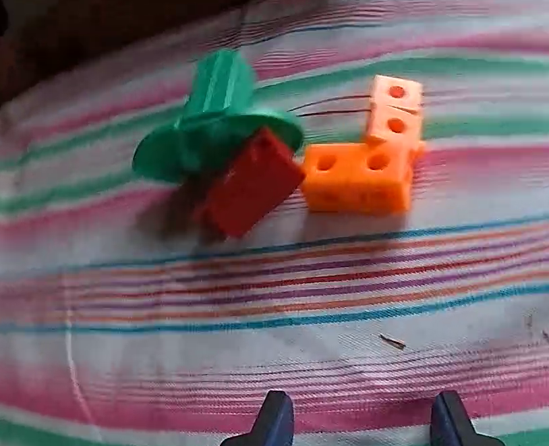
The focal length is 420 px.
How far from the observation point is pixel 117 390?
0.480 feet

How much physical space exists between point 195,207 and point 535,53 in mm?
192

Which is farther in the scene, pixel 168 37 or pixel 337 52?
pixel 168 37

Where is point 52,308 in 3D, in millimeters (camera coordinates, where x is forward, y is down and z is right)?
(181, 36, -111)

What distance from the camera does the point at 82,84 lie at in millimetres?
305

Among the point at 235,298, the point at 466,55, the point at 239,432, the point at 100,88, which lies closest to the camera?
the point at 239,432

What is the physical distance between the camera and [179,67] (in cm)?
26.1

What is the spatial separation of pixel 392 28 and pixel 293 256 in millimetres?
154

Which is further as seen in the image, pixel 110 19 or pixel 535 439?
pixel 110 19

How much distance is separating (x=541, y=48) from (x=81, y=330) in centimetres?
27.1

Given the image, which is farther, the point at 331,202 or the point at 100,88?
the point at 100,88

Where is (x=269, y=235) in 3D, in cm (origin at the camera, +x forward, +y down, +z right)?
(16.4, 0.5, -0.2)

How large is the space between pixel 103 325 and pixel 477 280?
0.15 meters

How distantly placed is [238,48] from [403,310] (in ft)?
0.65

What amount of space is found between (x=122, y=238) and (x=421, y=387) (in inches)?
5.78

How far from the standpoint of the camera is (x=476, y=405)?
0.10 metres

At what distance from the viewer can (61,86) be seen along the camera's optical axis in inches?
12.73

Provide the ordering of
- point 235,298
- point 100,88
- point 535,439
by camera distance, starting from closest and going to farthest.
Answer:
point 535,439
point 235,298
point 100,88

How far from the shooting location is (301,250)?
0.509 ft

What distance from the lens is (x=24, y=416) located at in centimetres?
15.4

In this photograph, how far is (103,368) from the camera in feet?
0.50

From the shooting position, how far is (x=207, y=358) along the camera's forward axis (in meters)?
0.14

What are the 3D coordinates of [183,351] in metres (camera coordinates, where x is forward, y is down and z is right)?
(0.146, 0.046, -0.035)
